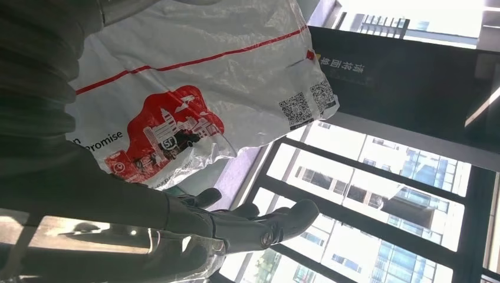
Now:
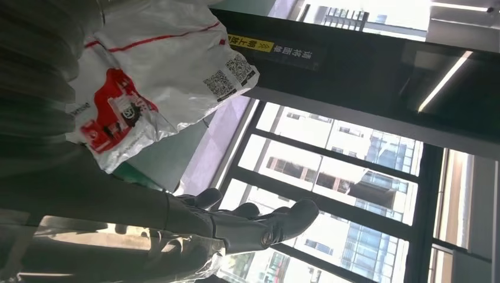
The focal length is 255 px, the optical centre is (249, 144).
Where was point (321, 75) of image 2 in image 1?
[375, 91]
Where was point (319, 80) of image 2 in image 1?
[373, 97]
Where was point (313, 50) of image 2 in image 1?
[366, 63]
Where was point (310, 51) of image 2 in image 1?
[362, 64]
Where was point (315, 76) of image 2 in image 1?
[368, 92]
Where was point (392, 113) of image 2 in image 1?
[462, 137]
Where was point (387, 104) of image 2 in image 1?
[455, 126]
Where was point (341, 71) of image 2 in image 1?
[399, 87]
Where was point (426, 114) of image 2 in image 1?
out of view
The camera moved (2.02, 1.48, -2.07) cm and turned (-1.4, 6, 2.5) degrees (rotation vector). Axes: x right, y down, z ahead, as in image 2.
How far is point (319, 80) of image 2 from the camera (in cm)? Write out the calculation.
In image 1: (373, 97)
Lens distortion: small
With the camera's turn undone = (373, 97) rotated by (1.4, -6, -2.5) degrees = (340, 88)
Parallax in x = 340 - 319 = 21 px
Pixels from centre = 340 - 249 = 91 px
Depth = (focal length * move right - pixels from centre * move ahead) / parallax = (255 * 2.02 - 91 * (-2.07)) / 21 = (515.1 - (-188.37)) / 21 = 703.47 / 21 = 33.5 cm
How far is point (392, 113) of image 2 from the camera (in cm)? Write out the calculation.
In image 1: (462, 137)
Lens distortion: small
With the camera's turn undone = (462, 137) rotated by (1.4, -6, -2.5) degrees = (420, 123)
Parallax in x = 420 - 392 = 28 px
Pixels from centre = 420 - 249 = 171 px
Depth = (focal length * move right - pixels from centre * move ahead) / parallax = (255 * 2.02 - 171 * (-2.07)) / 28 = (515.1 - (-353.97)) / 28 = 869.07 / 28 = 31.0 cm
